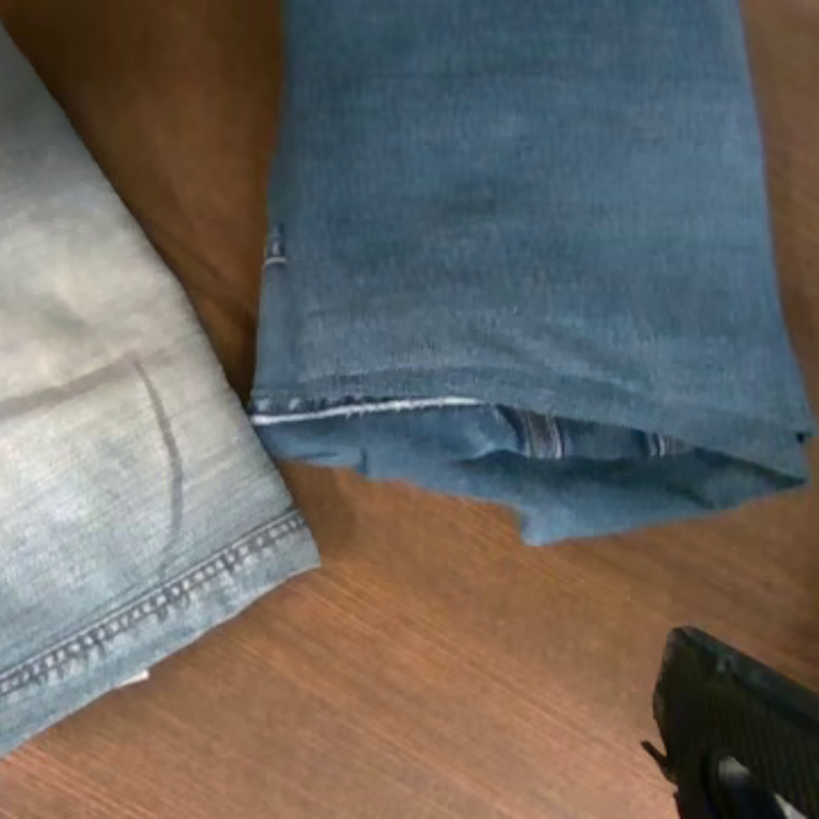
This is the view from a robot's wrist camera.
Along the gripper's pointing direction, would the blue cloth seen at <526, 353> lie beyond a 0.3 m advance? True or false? False.
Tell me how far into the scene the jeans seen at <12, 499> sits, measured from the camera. About 0.244 m.
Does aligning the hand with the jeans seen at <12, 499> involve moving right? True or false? False.
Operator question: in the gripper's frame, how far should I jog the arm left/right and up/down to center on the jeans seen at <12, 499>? Left: 0.097 m and down: 0.061 m.
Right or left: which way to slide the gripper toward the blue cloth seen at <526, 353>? Right.
